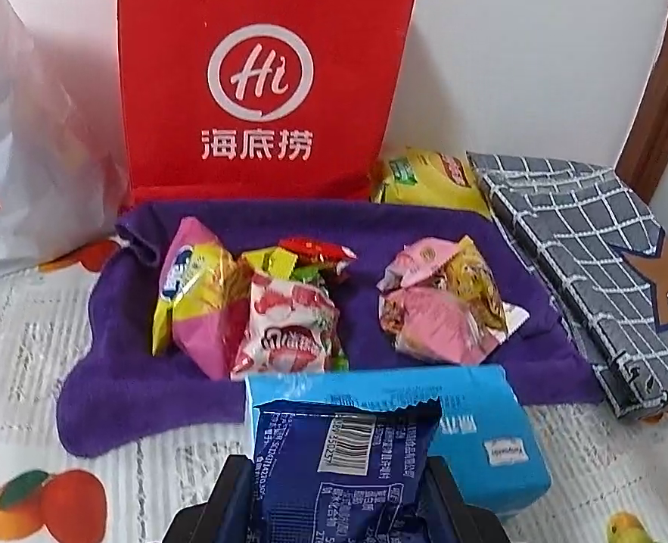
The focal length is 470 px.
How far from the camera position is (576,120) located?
58.0 cm

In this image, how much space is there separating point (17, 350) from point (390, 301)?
283mm

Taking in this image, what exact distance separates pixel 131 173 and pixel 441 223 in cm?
29.4

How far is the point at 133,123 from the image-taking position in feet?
1.15

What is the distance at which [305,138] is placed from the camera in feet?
1.29

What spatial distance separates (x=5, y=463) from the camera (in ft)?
0.72

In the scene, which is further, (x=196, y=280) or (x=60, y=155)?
(x=60, y=155)

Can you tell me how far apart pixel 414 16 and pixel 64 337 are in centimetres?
46.2

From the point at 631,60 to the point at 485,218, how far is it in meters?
0.39

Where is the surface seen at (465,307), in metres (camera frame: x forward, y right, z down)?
(0.323, 0.094, 0.024)

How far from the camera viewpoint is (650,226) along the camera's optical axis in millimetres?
497

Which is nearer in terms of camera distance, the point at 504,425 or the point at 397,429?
the point at 397,429

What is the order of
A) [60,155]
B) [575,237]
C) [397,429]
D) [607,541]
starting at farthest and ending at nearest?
[575,237] → [60,155] → [607,541] → [397,429]

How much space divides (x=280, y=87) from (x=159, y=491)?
0.31 metres

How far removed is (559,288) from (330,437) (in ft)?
1.11

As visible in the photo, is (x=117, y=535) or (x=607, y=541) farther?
(x=607, y=541)

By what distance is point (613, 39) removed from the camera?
50.4cm

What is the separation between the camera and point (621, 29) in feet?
1.63

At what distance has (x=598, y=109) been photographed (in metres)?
0.57

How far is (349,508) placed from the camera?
0.10 metres

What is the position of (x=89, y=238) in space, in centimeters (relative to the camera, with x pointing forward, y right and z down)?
(39.0, -22.5, -3.8)

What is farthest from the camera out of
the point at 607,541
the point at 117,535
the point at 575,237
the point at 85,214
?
the point at 575,237

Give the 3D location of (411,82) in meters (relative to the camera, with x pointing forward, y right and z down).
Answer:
(0.505, 0.088, -0.221)
